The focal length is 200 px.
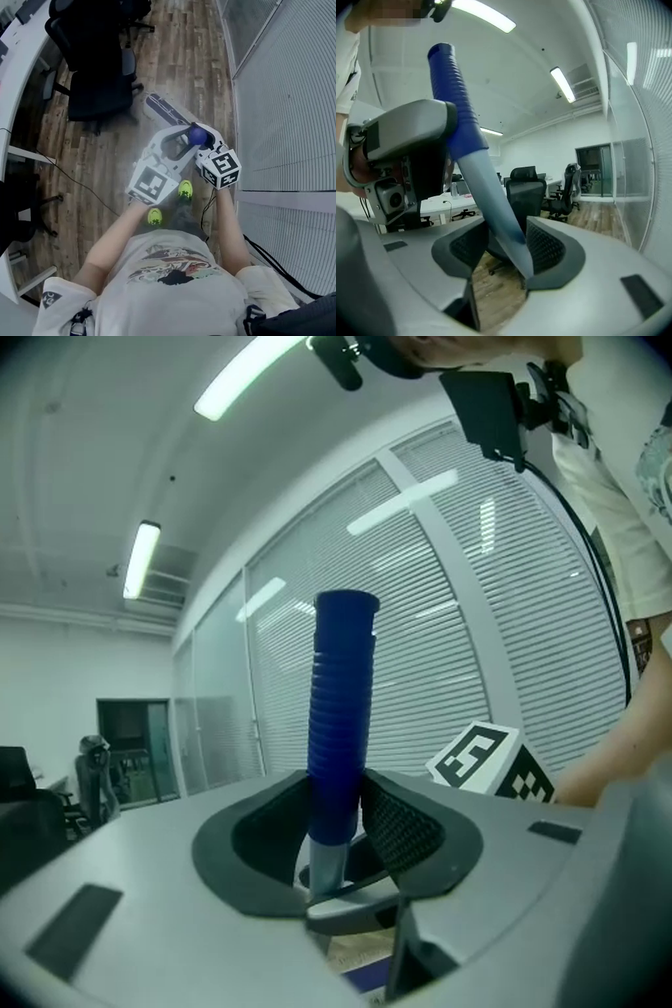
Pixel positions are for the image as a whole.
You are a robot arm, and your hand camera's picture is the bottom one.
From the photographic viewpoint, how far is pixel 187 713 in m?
2.17

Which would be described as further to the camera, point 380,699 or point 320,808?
point 380,699

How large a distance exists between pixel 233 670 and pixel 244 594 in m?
0.59

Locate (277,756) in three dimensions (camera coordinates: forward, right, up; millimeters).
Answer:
(1107, -349, -509)

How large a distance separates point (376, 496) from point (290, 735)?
1335 mm

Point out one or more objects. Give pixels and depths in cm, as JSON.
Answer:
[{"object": "blue grip", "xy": [340, 709], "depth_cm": 8.1}]

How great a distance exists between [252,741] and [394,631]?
1.12 m

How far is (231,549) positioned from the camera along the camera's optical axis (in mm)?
1621

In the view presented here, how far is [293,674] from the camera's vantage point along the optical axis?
41.32 inches

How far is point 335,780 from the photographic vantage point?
0.271 feet

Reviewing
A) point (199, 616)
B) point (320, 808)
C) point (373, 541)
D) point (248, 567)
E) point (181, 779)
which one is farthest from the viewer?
point (181, 779)

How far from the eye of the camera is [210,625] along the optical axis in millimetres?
1773

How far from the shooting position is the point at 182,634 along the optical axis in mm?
2389

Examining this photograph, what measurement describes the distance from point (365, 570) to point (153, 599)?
324.1 cm

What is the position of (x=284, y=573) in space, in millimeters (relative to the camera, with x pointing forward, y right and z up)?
(1148, -323, 624)

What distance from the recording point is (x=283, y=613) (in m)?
1.13

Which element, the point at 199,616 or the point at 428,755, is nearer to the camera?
the point at 428,755

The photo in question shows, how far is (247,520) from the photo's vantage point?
1.50 meters
